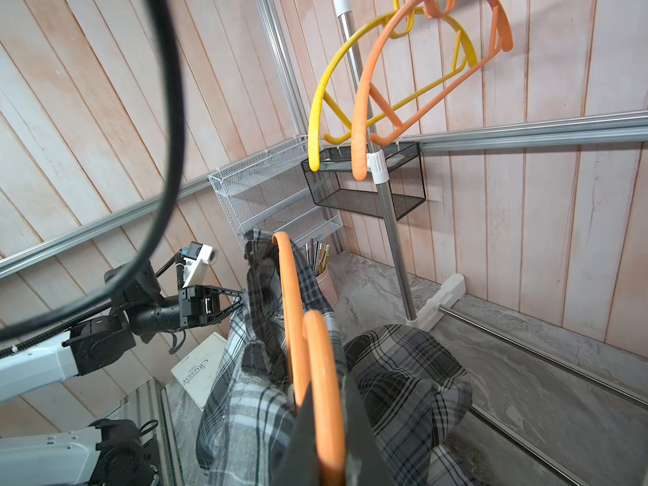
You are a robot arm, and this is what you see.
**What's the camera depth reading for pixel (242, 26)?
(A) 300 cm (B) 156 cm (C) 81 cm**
C

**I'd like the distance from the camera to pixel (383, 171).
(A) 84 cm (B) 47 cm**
B

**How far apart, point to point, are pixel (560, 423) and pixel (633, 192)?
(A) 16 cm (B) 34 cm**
B

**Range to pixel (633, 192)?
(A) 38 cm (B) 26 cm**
A

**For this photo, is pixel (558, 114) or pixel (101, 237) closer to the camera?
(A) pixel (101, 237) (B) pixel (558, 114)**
B

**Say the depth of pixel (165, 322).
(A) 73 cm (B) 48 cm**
B

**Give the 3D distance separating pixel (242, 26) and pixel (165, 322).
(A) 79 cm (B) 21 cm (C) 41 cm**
A

